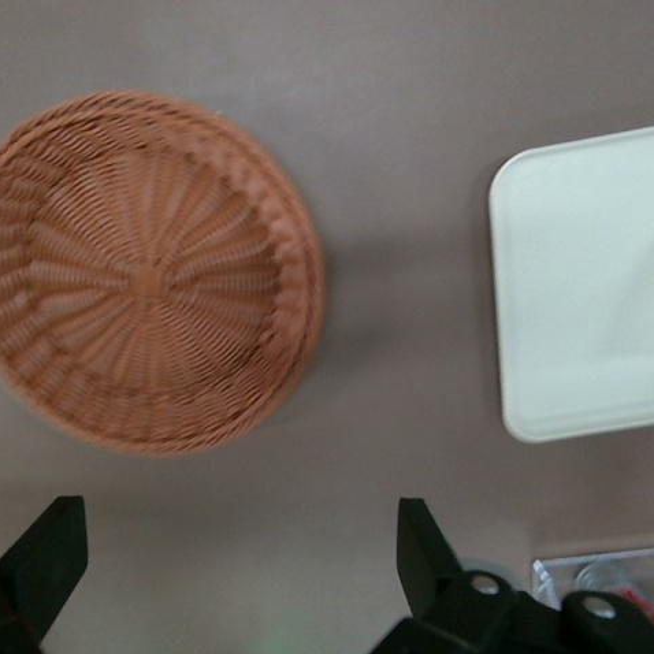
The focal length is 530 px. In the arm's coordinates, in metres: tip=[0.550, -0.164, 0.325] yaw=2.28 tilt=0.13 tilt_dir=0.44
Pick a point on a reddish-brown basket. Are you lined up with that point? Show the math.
Reddish-brown basket: at (140, 270)
Where the gripper would land: (280, 298)
Gap right in the picture ≈ -0.122 m
Gap up in the picture ≈ 0.022 m
Picture right, in the arm's axes = (cos(yaw), sin(yaw)) = (cos(2.28), sin(2.28)) = (-0.651, 0.759)
Picture up, in the arm's axes = (-sin(yaw), cos(yaw)) = (-0.759, -0.651)
Move = gap right * picture right + gap up * picture up = -0.122 * (-0.651, 0.759) + 0.022 * (-0.759, -0.651) = (0.063, -0.107) m
Goal = tip + move = (0.550, -0.164) + (0.063, -0.107) = (0.613, -0.271) m
Length of the move = sqrt(0.063^2 + (-0.107)^2) = 0.124 m
Lined up (within 0.02 m)? 0.124 >= 0.02, so no
